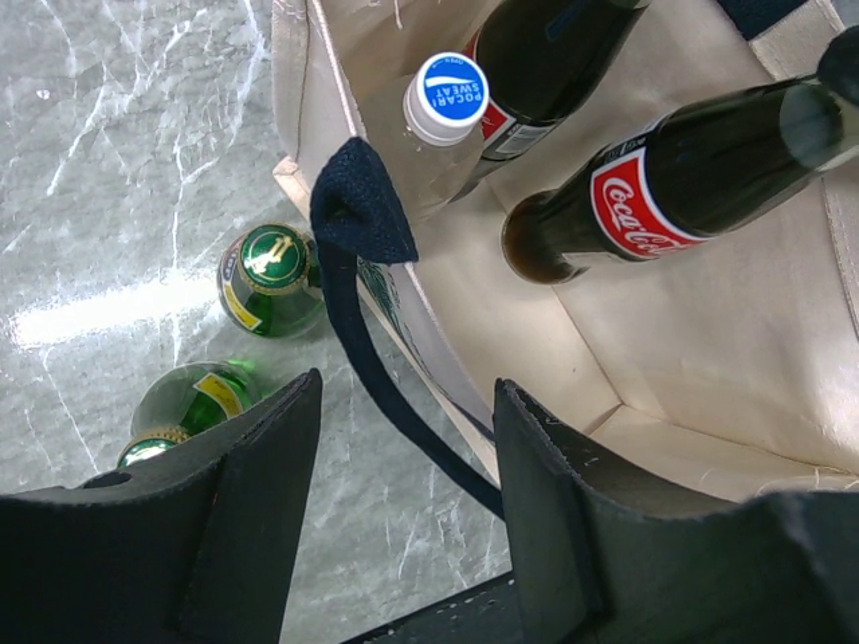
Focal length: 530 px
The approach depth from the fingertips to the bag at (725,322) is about 11.9 cm.
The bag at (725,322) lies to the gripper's right.
